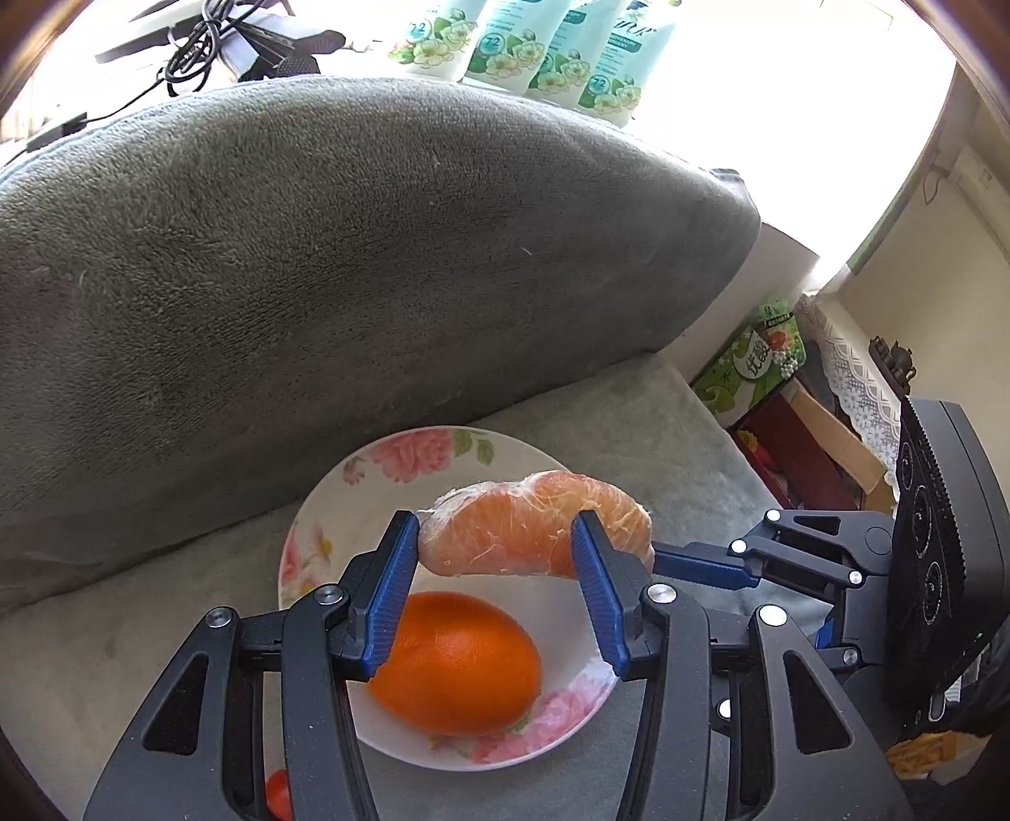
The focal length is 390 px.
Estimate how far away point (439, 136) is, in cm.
9.1
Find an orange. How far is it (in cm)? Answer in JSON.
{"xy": [461, 671], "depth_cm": 11.8}
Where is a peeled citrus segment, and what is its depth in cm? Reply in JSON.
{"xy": [503, 528], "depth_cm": 11.6}
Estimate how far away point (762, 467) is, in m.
0.616
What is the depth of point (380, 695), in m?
0.118
